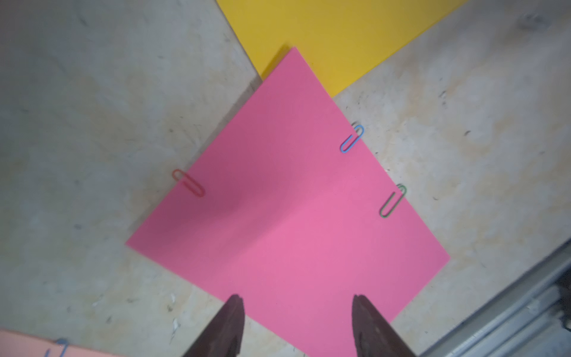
Operator: how far from the magenta sheet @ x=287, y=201 are the gripper tips right now
[A] 59 mm [B] 14 mm [C] 29 mm
Robot: A
